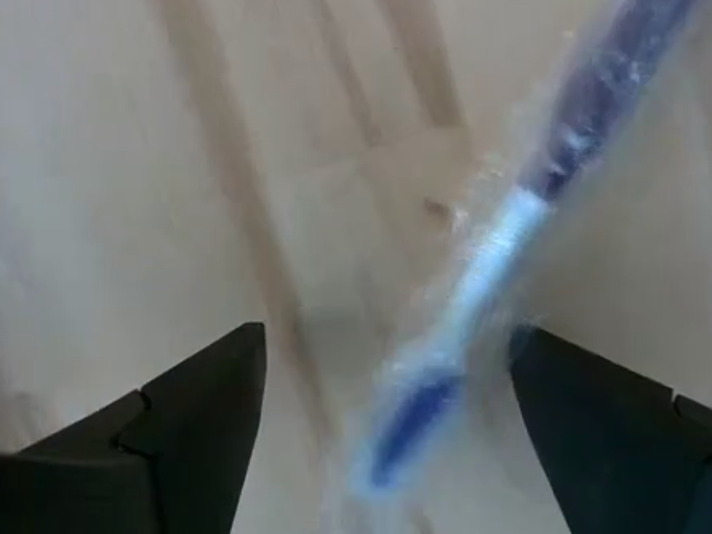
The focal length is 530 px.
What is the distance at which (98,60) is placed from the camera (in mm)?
105

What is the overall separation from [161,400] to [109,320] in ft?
0.158

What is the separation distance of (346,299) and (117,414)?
5.1 centimetres

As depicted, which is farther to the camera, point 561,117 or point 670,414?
point 561,117

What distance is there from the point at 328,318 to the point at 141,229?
4.3 centimetres

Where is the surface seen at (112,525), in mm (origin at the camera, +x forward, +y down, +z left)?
(46, 23, 22)

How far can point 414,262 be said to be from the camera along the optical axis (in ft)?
0.343

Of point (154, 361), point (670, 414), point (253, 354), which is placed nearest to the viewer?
point (670, 414)

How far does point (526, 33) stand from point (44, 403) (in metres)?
0.127

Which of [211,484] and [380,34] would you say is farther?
[380,34]

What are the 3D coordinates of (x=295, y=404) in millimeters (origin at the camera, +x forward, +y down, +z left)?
(111, 29, 13)

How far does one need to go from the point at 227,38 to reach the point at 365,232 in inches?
1.84

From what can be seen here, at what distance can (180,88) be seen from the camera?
104mm

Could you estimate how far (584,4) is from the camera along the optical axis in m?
0.095

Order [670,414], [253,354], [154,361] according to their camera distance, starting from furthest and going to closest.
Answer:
[154,361] → [253,354] → [670,414]

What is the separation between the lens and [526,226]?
3.99 inches

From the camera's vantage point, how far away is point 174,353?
112 millimetres

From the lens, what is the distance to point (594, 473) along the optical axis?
78mm

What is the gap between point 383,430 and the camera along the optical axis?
110 mm

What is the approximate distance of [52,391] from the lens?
116 mm

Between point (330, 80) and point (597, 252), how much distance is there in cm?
6.1

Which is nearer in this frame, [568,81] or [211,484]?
[211,484]

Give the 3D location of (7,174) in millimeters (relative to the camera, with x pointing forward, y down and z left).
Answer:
(110, -20, 74)
